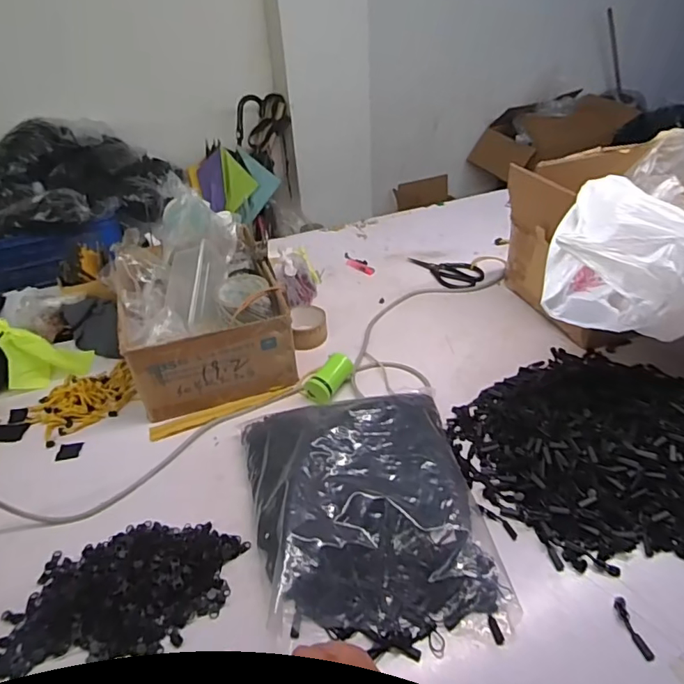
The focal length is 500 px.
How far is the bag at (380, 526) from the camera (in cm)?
62.6
